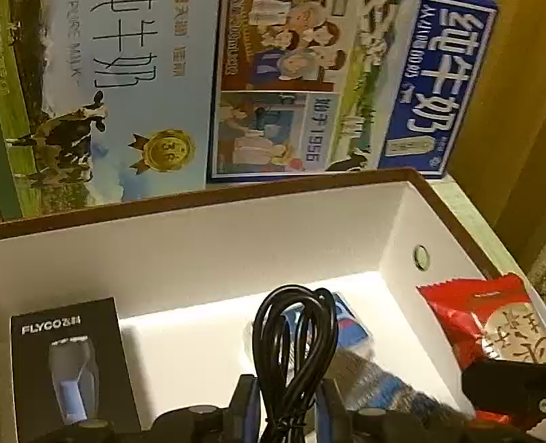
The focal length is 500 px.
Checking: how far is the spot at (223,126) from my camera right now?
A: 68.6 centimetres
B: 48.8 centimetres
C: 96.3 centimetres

B

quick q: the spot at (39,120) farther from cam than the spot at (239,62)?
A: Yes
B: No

B

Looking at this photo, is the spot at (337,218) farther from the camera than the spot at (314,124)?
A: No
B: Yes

A

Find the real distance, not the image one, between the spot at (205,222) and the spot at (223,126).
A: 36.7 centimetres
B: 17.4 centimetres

B

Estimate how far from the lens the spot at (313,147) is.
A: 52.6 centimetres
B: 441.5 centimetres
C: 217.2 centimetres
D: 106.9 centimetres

A

